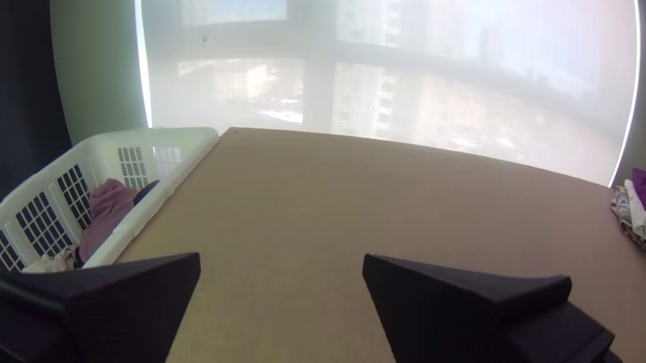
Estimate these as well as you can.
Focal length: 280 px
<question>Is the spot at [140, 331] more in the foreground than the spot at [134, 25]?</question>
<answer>yes</answer>
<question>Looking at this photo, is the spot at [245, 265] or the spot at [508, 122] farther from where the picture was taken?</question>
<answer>the spot at [508, 122]</answer>
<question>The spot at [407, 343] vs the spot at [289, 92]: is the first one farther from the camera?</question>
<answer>no</answer>
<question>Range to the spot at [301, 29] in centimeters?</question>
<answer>66.6 centimetres</answer>
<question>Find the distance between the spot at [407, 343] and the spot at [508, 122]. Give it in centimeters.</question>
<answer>90.7 centimetres</answer>
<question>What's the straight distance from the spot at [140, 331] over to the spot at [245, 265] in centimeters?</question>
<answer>20.9 centimetres</answer>
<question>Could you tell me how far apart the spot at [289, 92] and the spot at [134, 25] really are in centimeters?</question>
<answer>57.0 centimetres</answer>
